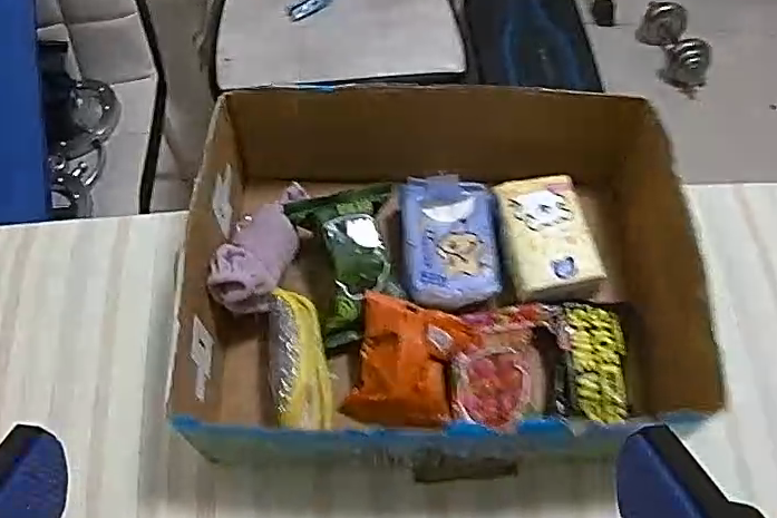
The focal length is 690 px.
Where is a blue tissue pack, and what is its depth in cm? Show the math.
Location: (450, 243)
Edges: (401, 248), (496, 239)
Size in pixels = √((496 - 401)² + (248 - 239)²) = 95 px
Actual size ≈ 6.9 cm
Distance = focal length × actual size / size in pixels = 690 × 6.9 / 95 = 50.1 cm
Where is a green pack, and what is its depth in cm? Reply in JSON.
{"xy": [353, 255], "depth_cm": 45.8}
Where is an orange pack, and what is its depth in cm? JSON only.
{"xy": [399, 367], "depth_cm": 41.1}
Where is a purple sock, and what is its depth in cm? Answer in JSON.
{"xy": [249, 255], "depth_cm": 44.9}
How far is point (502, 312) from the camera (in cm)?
45.0
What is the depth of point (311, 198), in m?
0.487
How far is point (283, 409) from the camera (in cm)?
40.7
